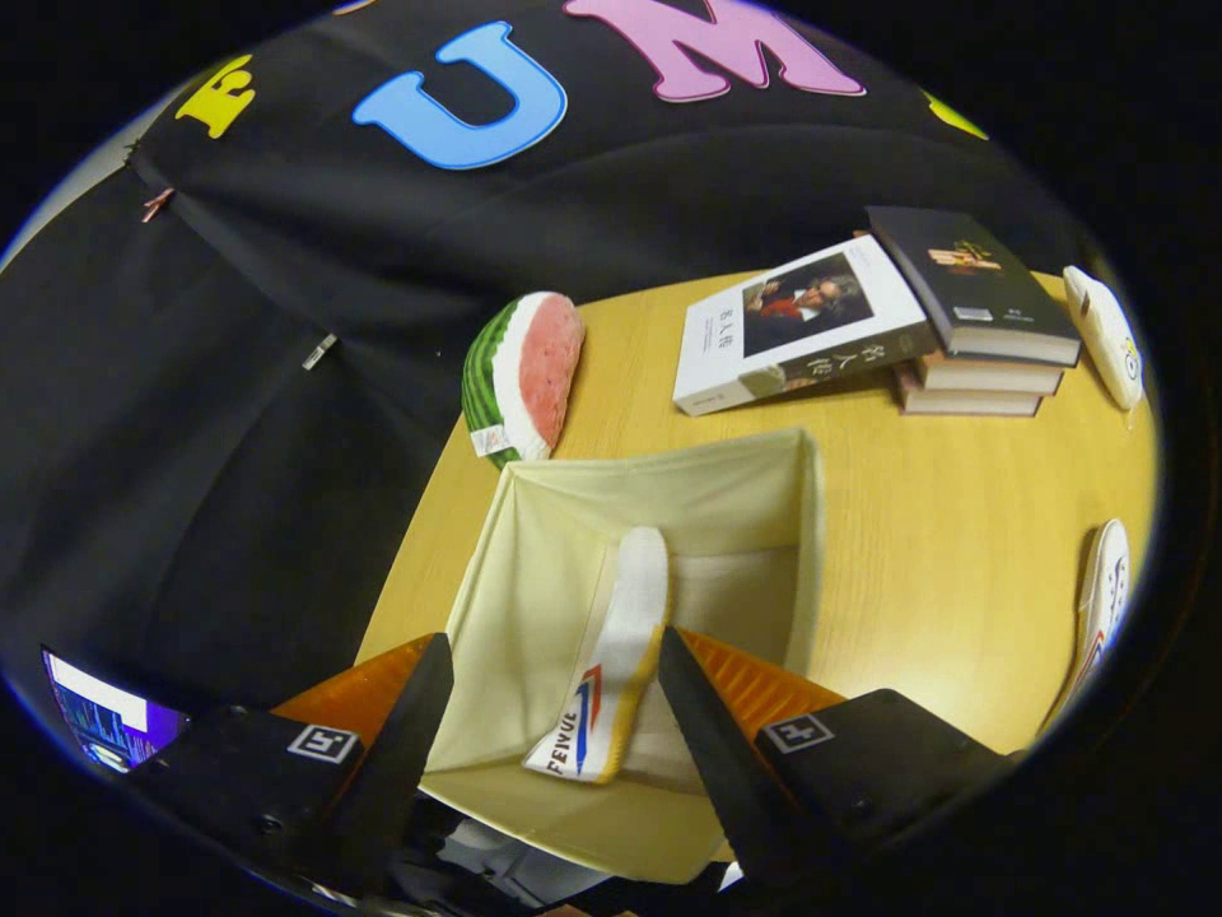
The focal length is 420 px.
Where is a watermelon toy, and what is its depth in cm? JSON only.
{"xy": [526, 348], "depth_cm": 50.8}
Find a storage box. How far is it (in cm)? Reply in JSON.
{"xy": [724, 494], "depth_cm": 24.4}
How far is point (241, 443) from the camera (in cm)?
76.0
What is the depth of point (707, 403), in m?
0.420
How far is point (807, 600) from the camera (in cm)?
14.6
